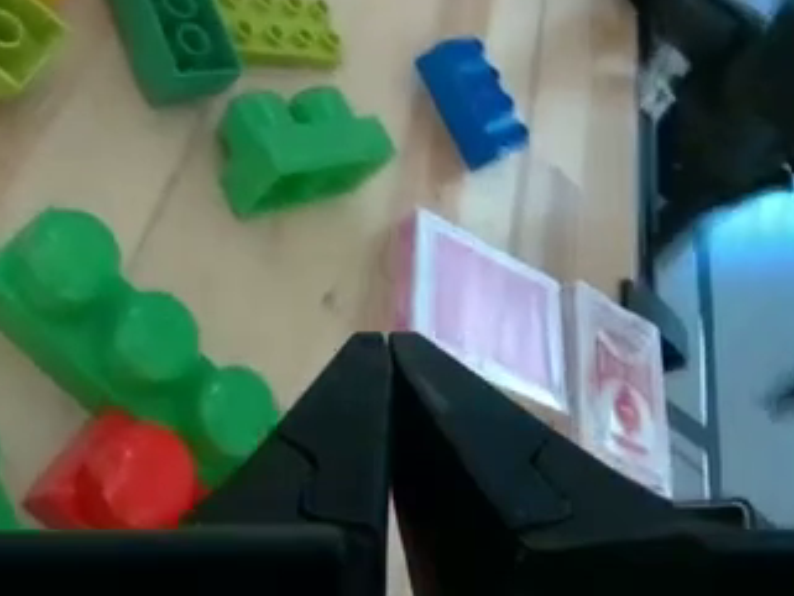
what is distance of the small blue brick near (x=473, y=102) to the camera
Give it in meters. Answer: 0.394 meters.
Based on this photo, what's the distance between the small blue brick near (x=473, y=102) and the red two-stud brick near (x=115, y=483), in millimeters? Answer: 264 millimeters.
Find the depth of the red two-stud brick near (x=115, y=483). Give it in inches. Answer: 7.9 inches.
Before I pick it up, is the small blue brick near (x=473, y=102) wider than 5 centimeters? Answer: Nope.
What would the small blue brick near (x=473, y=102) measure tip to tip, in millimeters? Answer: 63 millimeters.
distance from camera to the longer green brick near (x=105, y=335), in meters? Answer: 0.221 meters.
